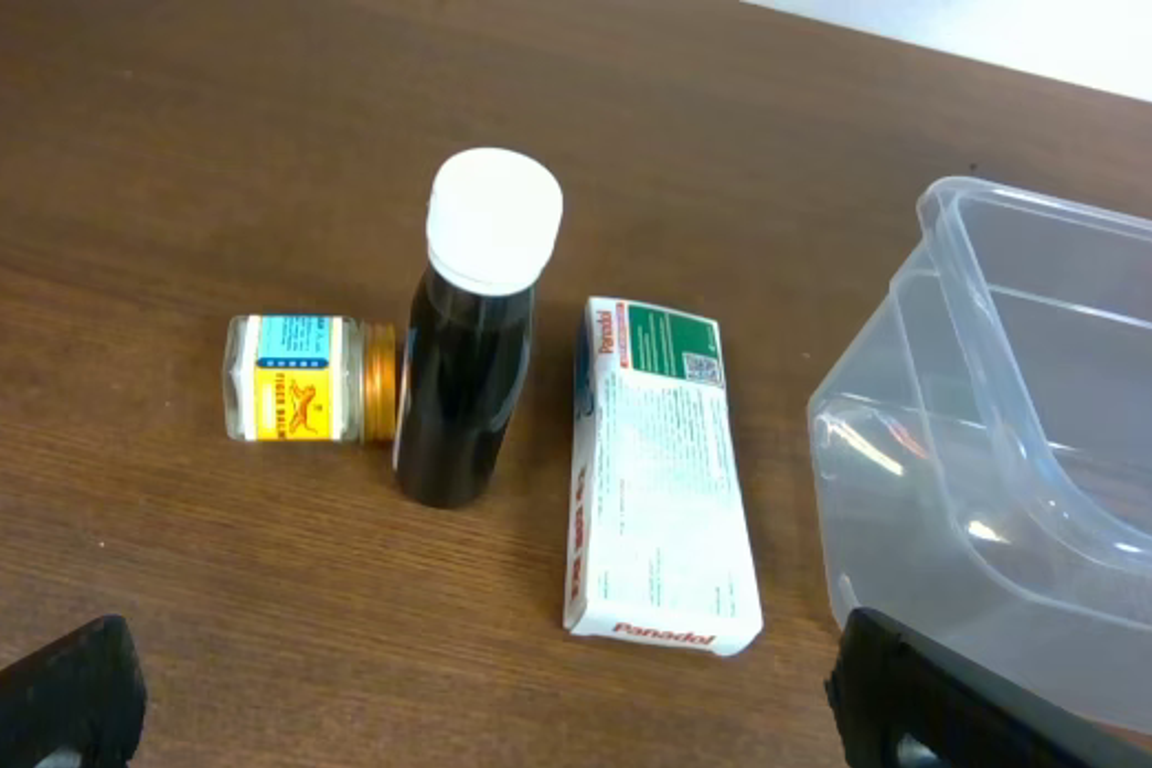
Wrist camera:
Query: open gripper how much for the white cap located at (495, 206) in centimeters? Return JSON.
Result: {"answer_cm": 2.8}
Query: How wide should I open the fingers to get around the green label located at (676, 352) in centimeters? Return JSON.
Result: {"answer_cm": 3.4}
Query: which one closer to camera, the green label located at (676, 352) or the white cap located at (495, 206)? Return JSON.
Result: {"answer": "white cap"}
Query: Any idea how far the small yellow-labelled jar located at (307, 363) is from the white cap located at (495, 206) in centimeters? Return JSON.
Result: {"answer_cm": 8.2}
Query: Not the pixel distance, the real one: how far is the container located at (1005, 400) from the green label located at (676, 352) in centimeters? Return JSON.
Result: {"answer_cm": 10.4}
